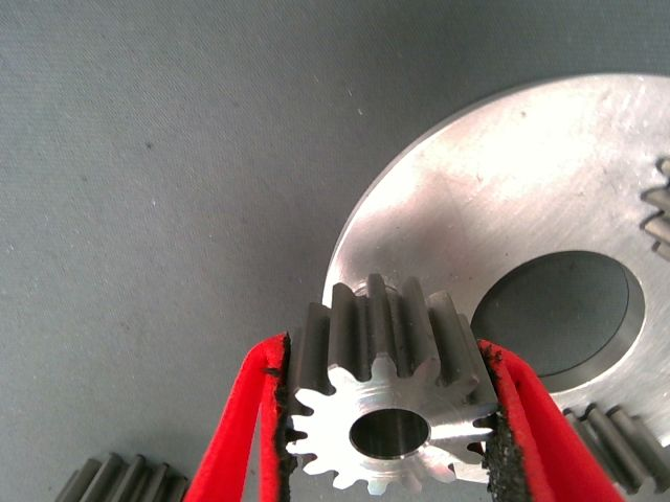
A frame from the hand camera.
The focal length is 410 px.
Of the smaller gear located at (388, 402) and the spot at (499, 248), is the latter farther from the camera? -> yes
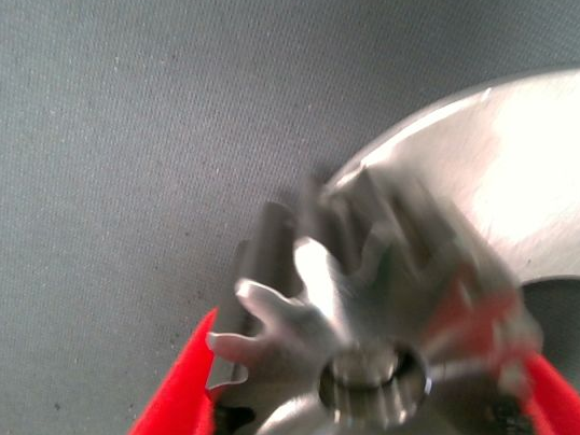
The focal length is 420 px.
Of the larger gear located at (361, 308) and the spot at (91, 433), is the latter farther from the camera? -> yes
